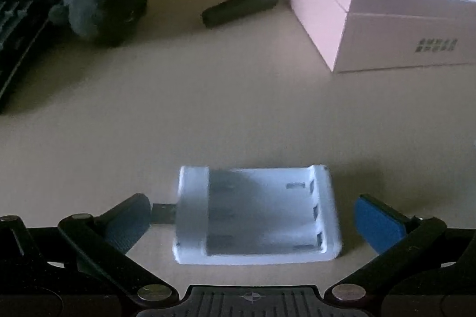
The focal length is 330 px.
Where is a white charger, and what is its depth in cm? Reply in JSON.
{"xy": [257, 216], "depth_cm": 14.2}
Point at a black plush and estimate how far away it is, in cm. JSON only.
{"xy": [103, 1], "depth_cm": 21.6}
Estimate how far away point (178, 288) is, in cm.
13.6
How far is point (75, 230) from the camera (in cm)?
8.4
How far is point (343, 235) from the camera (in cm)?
15.7
